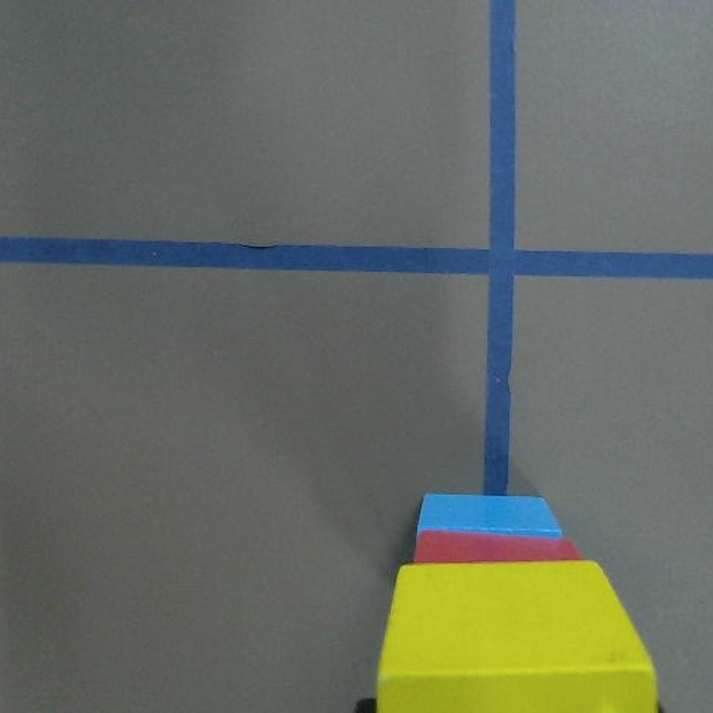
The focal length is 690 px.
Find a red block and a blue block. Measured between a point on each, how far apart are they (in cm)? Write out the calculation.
Red block: at (437, 545), depth ≈ 20.8 cm
Blue block: at (523, 516), depth ≈ 24.5 cm
Offset across the image ≈ 2.9 cm
Depth offset = 24.5 - 20.8 = 3.7 cm
Straight-line distance = √(offset across the image² + depth offset²) = √(2.9² + 3.7²) = 4.7 cm
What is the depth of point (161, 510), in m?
0.274
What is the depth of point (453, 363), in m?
0.272
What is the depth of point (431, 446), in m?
0.273
